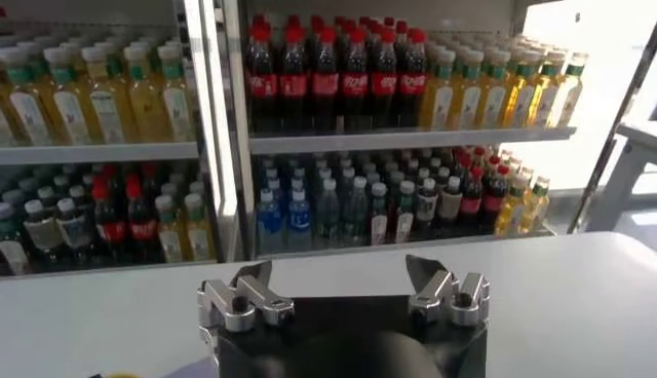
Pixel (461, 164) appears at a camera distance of 99.7 centimetres.
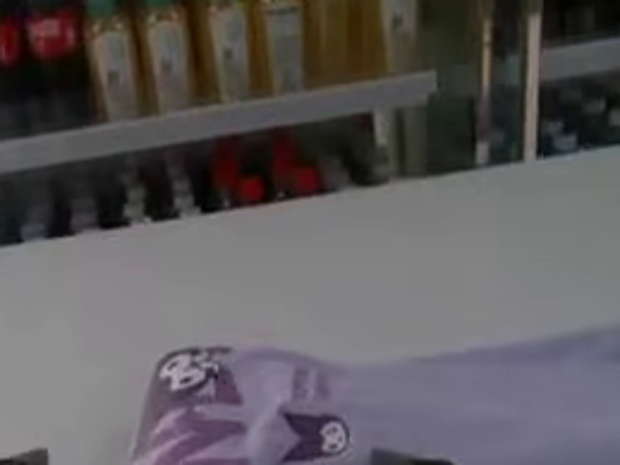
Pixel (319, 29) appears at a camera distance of 103.6 centimetres.
